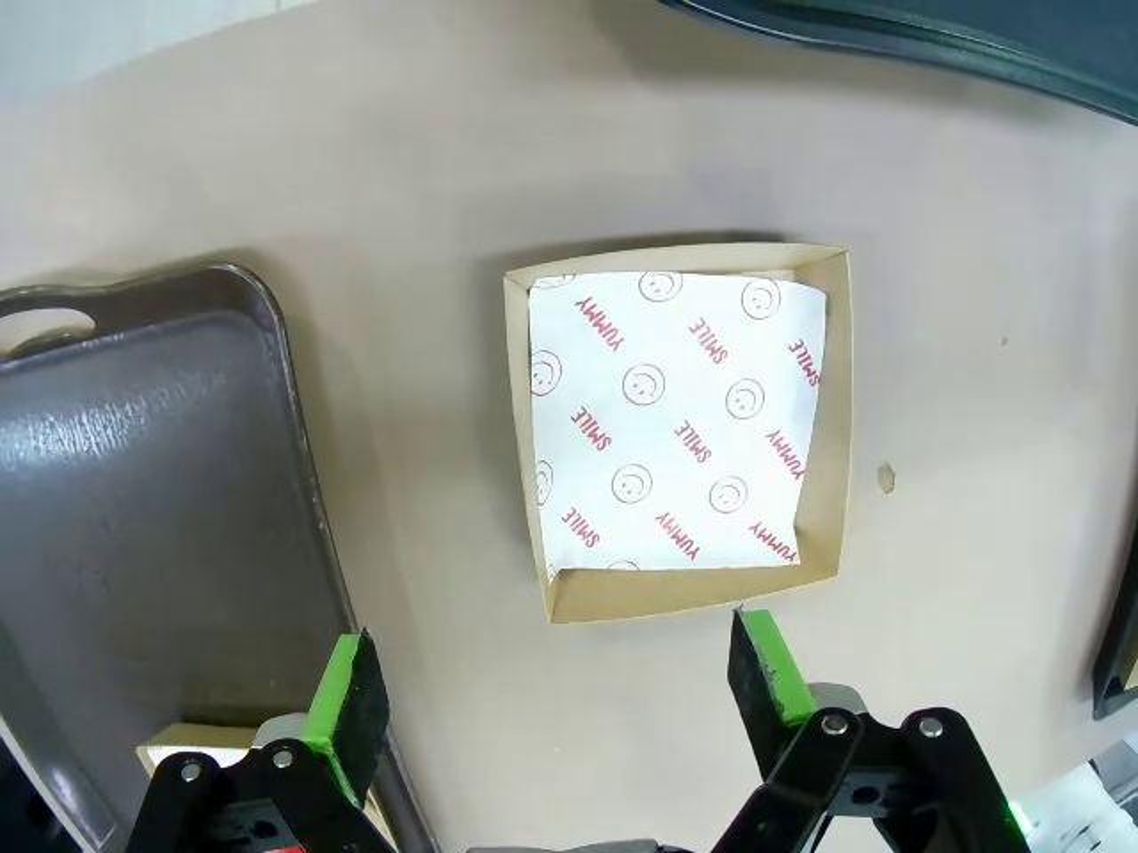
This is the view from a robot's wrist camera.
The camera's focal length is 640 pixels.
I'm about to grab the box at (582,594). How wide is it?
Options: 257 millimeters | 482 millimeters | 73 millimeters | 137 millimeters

137 millimeters

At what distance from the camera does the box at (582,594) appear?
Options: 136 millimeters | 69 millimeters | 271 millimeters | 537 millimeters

271 millimeters

